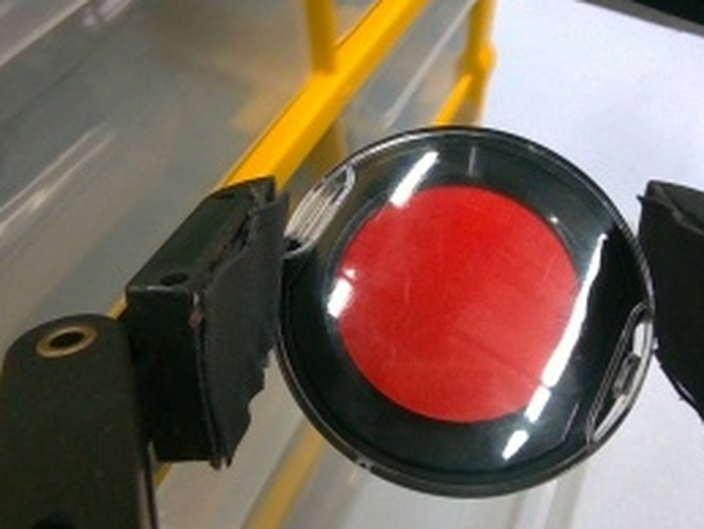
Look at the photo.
- What does the red disc at pixel (454, 287) measure across in centimeters? Round it. Reply in plain English.
- 3 cm
- At what distance from the camera does the red disc at pixel (454, 287) appear in centimeters? Round it. Reply in plain English.
- The red disc at pixel (454, 287) sits about 9 cm away.
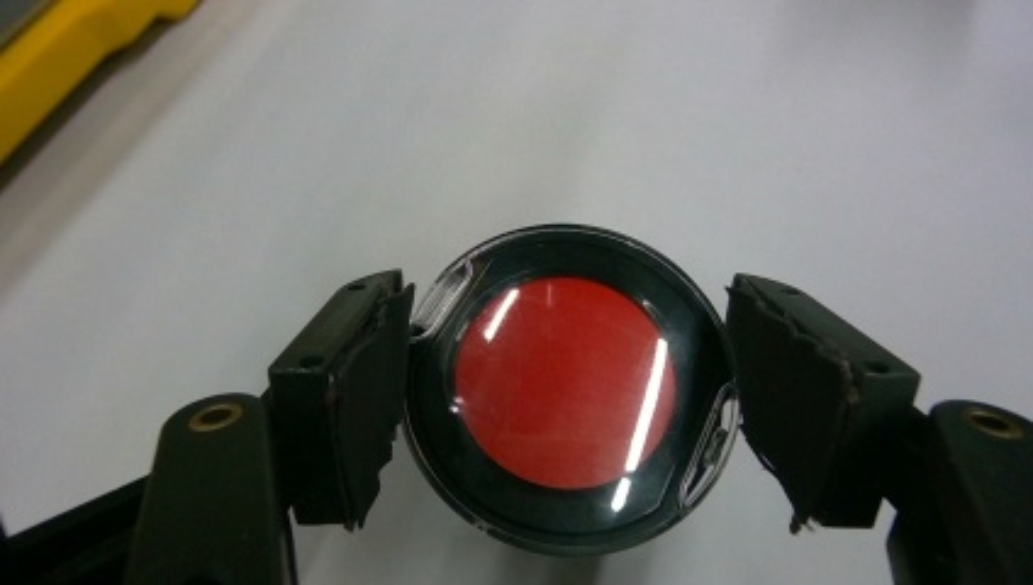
- At what distance from the camera does the yellow organizer at pixel (81, 30) appear in centimeters? Round it. Reply in plain English.
- The yellow organizer at pixel (81, 30) sits about 18 cm away.
